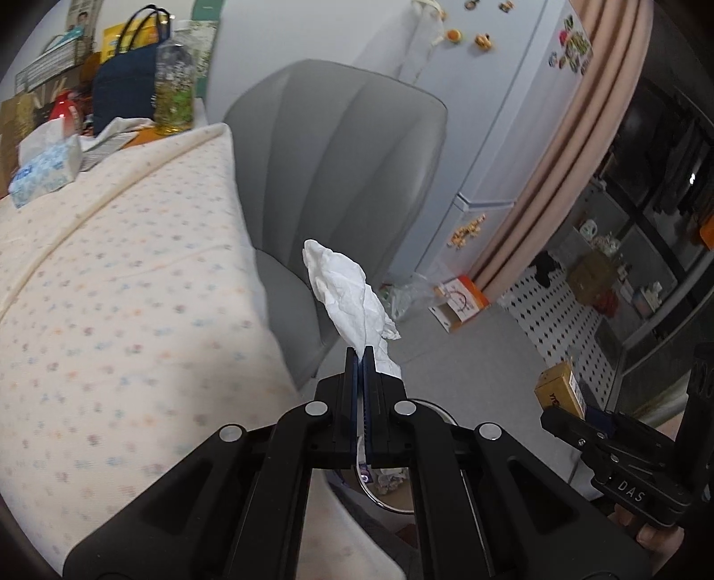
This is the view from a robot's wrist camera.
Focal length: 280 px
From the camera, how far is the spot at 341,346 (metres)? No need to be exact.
Somewhere near 1.02 metres.
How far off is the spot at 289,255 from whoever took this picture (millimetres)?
Its depth is about 617 millimetres.
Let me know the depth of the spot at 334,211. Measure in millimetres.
Somewhere near 490 millimetres.
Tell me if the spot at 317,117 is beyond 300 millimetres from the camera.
yep
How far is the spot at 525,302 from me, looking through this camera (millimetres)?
Roughly 1561 millimetres from the viewpoint.
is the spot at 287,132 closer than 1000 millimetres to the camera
yep
